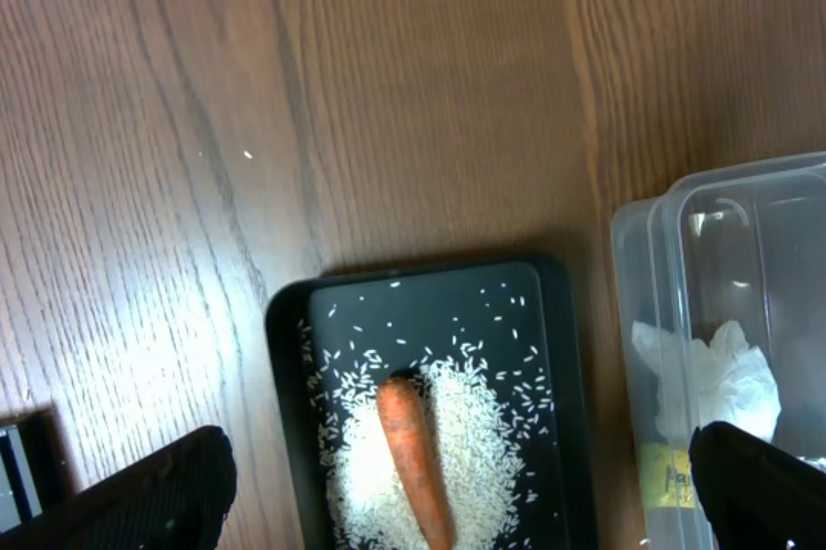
end effector lateral offset to the carrot near (399,410) (millimeters) = left: 37
lateral correction for the black tray near (416,300) = left
the black tray near (416,300) distance from viewpoint (millimeters) = 337
remaining stroke from fingertips to the carrot near (399,410) (millimeters) = 177
